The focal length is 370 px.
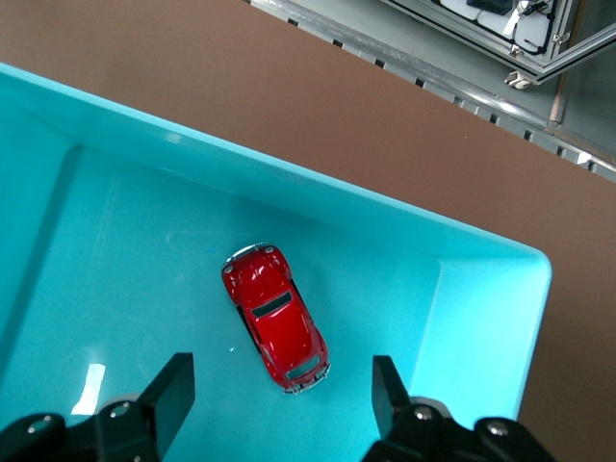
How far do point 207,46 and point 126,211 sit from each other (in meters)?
0.14

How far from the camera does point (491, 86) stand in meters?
1.23

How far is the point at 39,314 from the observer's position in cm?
24.7

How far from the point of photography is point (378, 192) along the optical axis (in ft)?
1.02

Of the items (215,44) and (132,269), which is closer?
(132,269)

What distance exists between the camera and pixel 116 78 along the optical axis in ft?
0.87

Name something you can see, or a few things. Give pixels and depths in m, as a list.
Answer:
- box (481,318): 0.259 m
- toy (276,320): 0.251 m

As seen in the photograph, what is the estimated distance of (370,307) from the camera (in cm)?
30.2

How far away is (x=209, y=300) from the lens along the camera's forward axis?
0.27m

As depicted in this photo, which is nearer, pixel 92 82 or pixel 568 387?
pixel 92 82

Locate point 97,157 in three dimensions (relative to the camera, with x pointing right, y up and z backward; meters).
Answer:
(-0.148, 0.053, -0.256)

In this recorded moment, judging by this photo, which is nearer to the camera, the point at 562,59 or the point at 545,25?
the point at 562,59

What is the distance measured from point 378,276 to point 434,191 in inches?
3.56

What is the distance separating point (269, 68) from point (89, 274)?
20.2 centimetres

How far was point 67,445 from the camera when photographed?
102 millimetres

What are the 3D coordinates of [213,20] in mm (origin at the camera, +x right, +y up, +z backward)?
(-74, 162, -282)

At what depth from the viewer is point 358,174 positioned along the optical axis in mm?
306

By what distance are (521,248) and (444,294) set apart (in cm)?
9.6
